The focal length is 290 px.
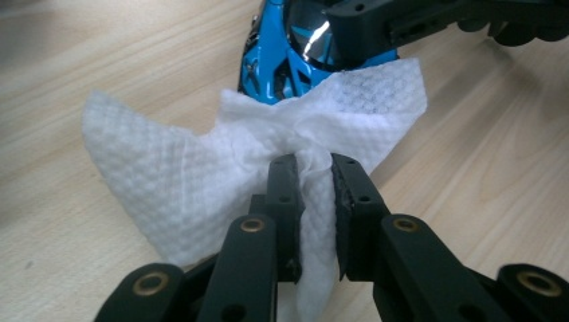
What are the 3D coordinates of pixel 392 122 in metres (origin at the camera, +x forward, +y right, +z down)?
(0.098, 0.036, -0.013)

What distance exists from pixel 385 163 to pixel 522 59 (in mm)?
143

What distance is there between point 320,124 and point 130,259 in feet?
0.253

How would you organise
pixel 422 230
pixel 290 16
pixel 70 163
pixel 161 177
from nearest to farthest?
pixel 422 230, pixel 161 177, pixel 70 163, pixel 290 16

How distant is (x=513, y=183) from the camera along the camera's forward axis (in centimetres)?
14.6

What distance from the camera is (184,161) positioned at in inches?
3.39

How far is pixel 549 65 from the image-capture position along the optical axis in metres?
0.196

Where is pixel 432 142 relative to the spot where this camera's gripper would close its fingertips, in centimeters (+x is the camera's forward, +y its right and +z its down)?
(3.1, 6.4, -1.7)

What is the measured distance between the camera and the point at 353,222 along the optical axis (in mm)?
69

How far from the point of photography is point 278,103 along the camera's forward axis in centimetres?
9.8

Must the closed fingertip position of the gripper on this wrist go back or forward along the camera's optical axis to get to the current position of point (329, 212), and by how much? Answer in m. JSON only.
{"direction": "back", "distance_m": 0.030}

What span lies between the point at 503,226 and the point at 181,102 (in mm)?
156

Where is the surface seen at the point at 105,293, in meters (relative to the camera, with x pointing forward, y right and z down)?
(0.091, -0.057, 0.042)

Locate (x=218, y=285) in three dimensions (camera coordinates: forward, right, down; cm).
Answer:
(5.0, -1.2, 2.2)

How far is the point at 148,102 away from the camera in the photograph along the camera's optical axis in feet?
0.398

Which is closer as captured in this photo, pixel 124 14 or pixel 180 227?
pixel 180 227

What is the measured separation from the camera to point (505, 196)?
5.54 inches

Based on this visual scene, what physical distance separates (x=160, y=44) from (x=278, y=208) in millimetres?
109

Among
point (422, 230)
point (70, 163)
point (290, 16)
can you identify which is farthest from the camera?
point (290, 16)

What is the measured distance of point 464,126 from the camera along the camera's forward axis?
154 mm

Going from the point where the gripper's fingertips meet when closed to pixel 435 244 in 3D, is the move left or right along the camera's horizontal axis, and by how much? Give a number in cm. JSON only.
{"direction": "right", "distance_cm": 2.1}

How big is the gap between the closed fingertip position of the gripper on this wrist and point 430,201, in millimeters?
59

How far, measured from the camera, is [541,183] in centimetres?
15.0

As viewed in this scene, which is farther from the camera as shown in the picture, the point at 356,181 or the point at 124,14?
the point at 124,14

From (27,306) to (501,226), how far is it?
182mm

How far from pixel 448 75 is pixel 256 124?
0.437 ft

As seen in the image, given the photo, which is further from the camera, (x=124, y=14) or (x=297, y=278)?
(x=124, y=14)
